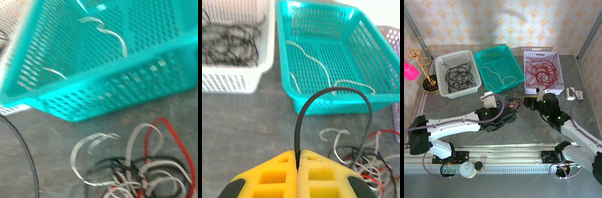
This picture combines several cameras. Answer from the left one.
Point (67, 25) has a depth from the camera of 48 cm.
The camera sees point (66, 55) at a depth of 45 cm.
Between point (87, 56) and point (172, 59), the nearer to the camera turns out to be point (172, 59).
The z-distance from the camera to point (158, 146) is 28 cm.
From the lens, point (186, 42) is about 21 cm away.
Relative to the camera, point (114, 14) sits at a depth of 49 cm.
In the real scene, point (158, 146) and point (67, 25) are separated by 31 cm, point to point.
